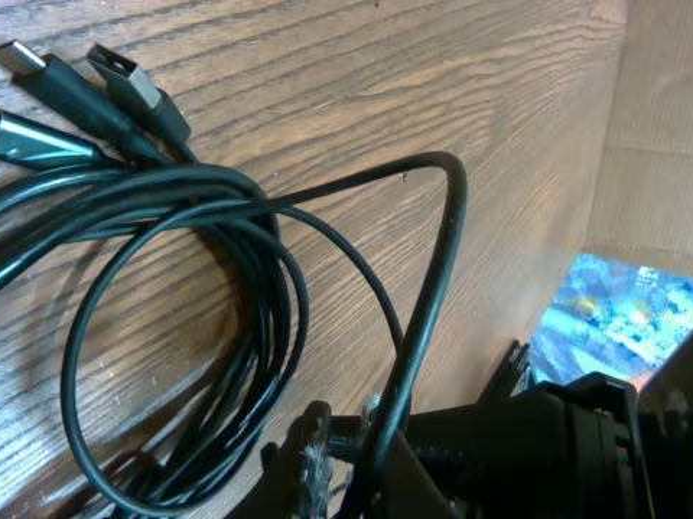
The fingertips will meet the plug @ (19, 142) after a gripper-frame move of 7 cm left, 5 cm up and 3 cm forward.
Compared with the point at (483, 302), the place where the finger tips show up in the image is lower.
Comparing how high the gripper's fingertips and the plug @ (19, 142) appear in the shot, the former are lower.
